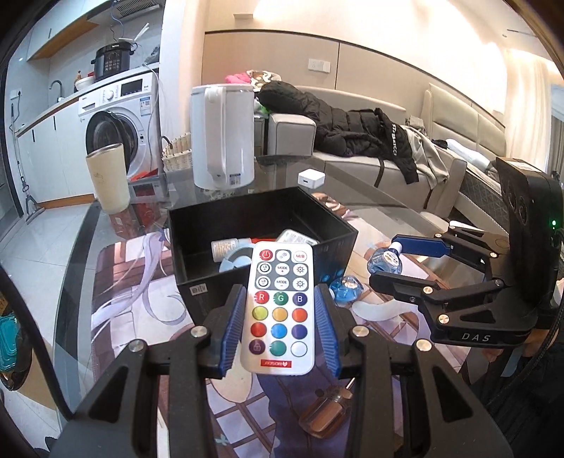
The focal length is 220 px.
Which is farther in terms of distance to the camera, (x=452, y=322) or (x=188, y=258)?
(x=188, y=258)

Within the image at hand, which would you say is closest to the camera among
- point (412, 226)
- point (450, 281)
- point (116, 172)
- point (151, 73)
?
point (450, 281)

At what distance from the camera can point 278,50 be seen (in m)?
1.180

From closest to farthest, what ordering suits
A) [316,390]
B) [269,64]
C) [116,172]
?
[316,390] < [116,172] < [269,64]

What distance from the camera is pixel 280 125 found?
2.819 feet

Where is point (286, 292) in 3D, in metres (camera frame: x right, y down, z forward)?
(0.003, 0.034, 0.123)

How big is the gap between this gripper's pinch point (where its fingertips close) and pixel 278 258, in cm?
2.0

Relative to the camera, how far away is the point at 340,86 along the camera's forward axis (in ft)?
4.533

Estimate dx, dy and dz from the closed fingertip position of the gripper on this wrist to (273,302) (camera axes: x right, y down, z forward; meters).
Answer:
(-0.004, 0.004, -0.011)

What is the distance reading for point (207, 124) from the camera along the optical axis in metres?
0.311

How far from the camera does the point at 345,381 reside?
152 millimetres

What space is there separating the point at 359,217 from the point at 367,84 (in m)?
1.648

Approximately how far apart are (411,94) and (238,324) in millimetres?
2188

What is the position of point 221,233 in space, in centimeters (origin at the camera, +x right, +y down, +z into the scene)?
(-7.6, -0.2, 27.0)

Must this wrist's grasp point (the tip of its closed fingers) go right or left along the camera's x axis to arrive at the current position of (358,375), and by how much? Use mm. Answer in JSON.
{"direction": "right", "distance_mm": 27}

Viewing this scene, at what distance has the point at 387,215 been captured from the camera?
1.319ft

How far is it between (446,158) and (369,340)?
1.583 m

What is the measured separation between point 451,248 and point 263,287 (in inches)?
7.20

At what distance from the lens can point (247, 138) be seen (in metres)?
0.421

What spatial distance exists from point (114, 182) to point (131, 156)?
0.971m

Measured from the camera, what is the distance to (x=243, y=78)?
1.116m

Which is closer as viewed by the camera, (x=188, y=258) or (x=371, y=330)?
(x=371, y=330)

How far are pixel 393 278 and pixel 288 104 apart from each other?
44.76 inches

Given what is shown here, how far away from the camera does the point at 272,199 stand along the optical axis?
0.282 metres

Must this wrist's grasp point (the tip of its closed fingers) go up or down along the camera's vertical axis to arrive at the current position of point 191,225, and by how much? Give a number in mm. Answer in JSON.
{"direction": "up", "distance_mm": 45}

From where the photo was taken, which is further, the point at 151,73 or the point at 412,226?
the point at 151,73

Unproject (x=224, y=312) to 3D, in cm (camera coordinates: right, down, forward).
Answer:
(-2.6, 3.6, 9.2)
